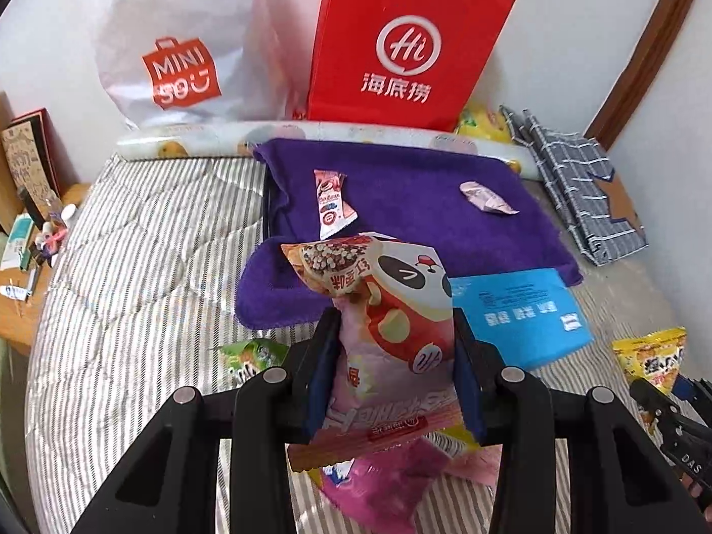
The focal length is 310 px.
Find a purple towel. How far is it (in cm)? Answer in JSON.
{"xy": [404, 194], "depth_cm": 37.1}
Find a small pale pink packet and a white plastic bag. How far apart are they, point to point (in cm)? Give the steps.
Small pale pink packet: pixel (486, 199), depth ≈ 38.7 cm
White plastic bag: pixel (185, 42), depth ≈ 22.8 cm
Difference in the image plane ≈ 37.8 cm
Depth difference = 38.7 − 22.8 = 15.9 cm
Total distance = √(difference in the image plane² + depth difference²) = √(37.8² + 15.9²) = 41.0 cm
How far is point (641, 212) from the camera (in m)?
0.556
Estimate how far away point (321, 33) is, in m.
0.313
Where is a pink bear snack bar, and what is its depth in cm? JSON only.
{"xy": [393, 393], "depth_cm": 8.8}
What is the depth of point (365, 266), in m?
0.095
